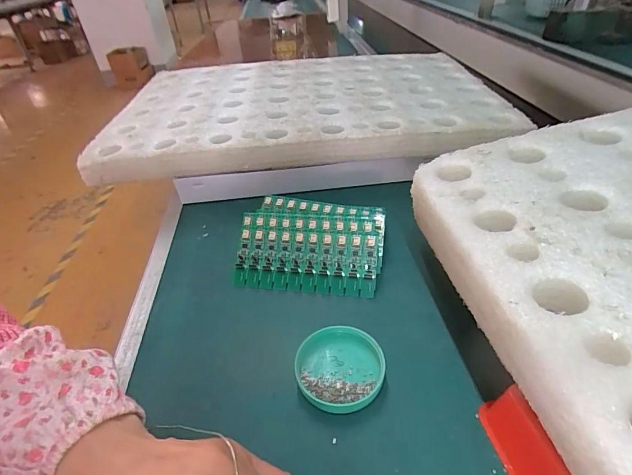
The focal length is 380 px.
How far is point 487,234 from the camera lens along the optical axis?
9.58 inches

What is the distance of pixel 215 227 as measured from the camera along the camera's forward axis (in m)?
0.449

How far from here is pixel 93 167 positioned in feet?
1.478

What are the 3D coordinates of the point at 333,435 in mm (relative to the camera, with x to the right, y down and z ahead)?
(11, 132, 252)

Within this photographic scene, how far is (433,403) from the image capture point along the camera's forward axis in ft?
0.870

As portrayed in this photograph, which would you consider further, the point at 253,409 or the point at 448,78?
the point at 448,78

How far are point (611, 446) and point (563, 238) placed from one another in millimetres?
119

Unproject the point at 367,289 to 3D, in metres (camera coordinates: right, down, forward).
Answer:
(0.047, 0.048, 0.347)

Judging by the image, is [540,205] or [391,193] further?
[391,193]

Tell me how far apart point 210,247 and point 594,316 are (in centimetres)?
34.9

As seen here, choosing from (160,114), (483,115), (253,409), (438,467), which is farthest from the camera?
(160,114)

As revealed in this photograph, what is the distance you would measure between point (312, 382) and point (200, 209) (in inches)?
11.60

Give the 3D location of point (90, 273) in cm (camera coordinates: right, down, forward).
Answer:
(-101.8, 16.4, 170.5)

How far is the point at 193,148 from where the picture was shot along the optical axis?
0.451 m

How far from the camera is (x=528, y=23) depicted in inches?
40.98

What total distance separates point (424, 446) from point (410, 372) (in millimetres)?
52

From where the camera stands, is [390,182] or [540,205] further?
[390,182]

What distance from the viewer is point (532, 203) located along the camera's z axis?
0.255 meters

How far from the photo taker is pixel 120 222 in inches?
67.73

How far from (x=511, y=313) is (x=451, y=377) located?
10.1cm

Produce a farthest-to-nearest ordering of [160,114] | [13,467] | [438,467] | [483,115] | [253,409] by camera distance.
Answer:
1. [160,114]
2. [483,115]
3. [253,409]
4. [438,467]
5. [13,467]

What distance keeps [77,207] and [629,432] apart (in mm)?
2373

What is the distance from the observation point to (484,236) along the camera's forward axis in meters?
0.242
